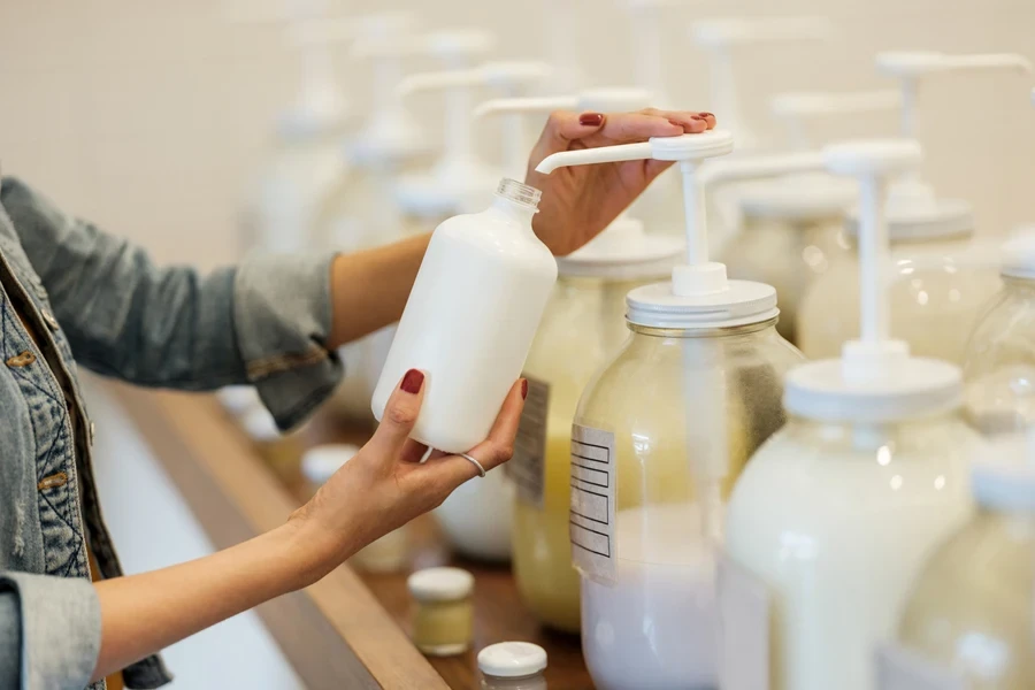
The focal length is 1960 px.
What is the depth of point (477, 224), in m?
1.204
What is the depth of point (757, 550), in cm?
106.9
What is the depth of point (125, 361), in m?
1.571
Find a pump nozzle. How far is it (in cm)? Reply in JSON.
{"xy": [872, 243], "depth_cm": 109.1}
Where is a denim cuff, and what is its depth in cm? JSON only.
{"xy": [286, 332], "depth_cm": 153.3}
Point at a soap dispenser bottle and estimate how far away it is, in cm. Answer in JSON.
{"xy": [568, 372], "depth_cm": 138.5}
